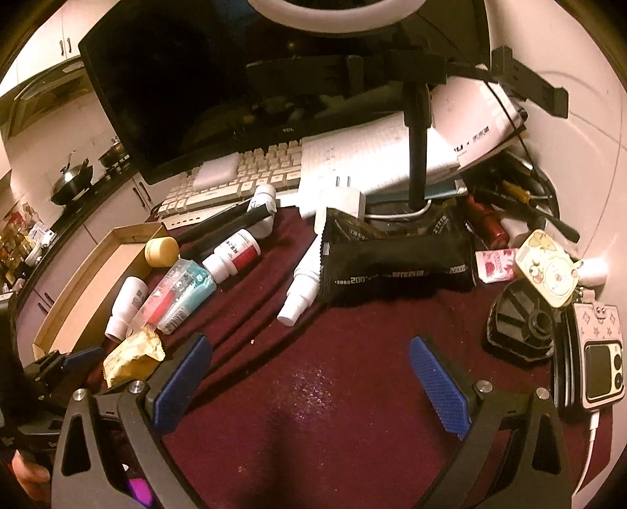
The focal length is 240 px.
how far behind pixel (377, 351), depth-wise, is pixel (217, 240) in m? 0.108 m
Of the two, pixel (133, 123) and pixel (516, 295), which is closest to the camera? Pixel (516, 295)
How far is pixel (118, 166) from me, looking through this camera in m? 1.008 m
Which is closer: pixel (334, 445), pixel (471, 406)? Pixel (471, 406)
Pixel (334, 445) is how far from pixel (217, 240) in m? 0.239 m
